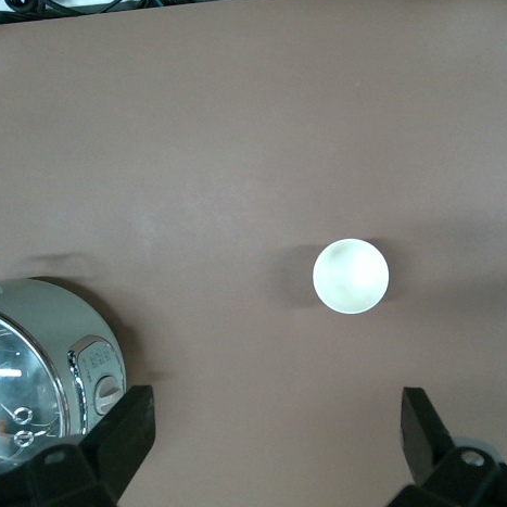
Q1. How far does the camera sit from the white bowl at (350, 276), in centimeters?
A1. Somewhere near 44.1 cm.

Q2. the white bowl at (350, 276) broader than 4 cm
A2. Yes.

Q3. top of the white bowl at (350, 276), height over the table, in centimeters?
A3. Its top is 8.6 cm up.

